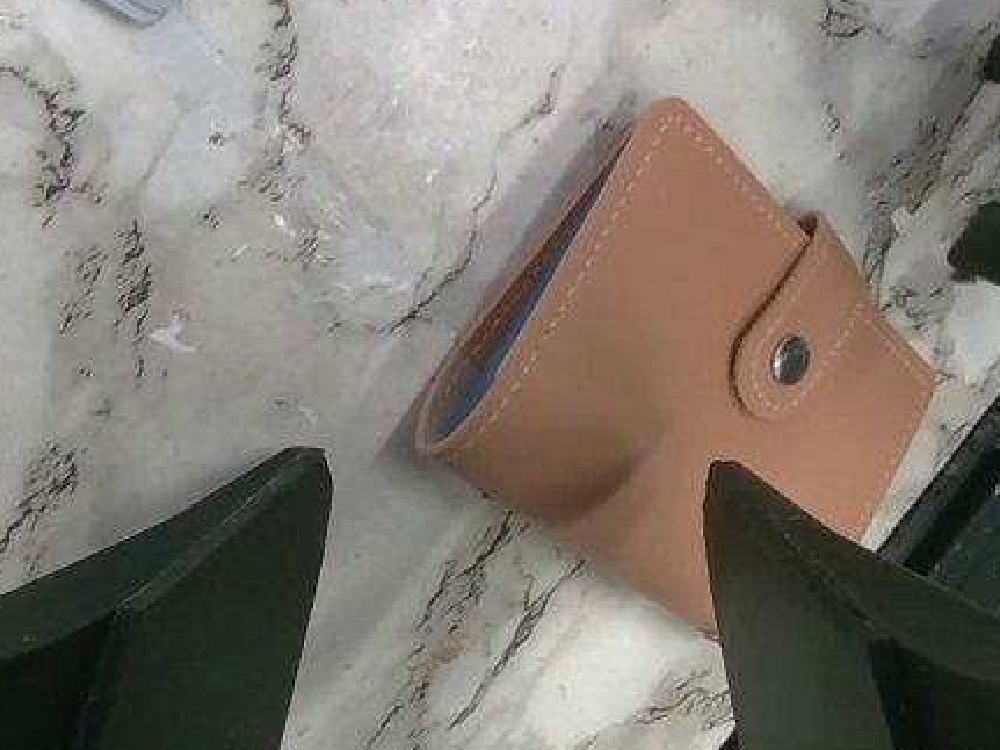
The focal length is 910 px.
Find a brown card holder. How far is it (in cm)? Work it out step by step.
Location: (687, 328)
Endpoints: (572, 546), (830, 230)
Span in the image = √((830 - 572)² + (546 - 230)²) = 408 px
Physical span ≈ 8.0 cm
Distance = focal length · physical span / span in the image = 910 · 8.0 / 408 = 17.8 cm
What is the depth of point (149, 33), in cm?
12.7
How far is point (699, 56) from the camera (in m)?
0.175
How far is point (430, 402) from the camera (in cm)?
16.3
